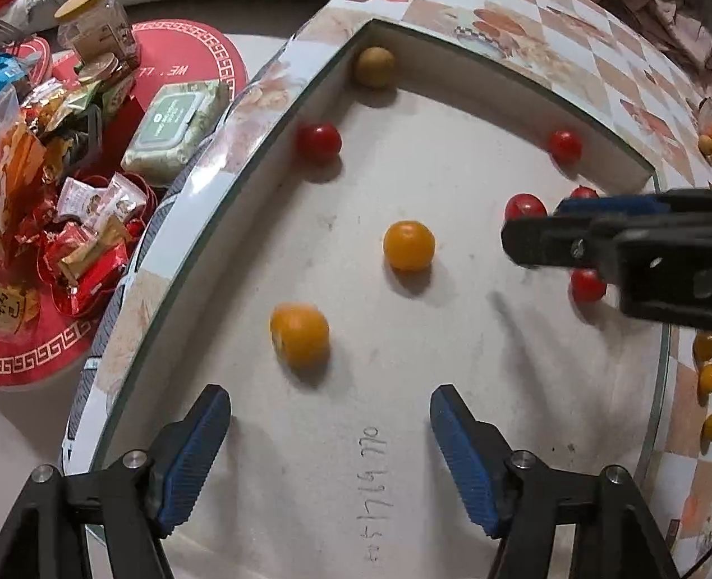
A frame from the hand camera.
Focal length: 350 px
Between the point at [496, 283] and the point at [64, 110], the nearer to the camera turns out to be the point at [496, 283].
The direct distance between the point at [344, 543] and the point at [353, 423] works out to 51 millimeters.
A string stretched from the point at [150, 140] to the point at [496, 283] would measure 379 millimeters.
The point at [187, 60] lies at roughly 442 millimeters from the camera.
The point at [393, 272] and the point at [187, 60] sit about 568 millimeters from each other.
The point at [393, 272] lies at roughly 146 millimeters from the camera.
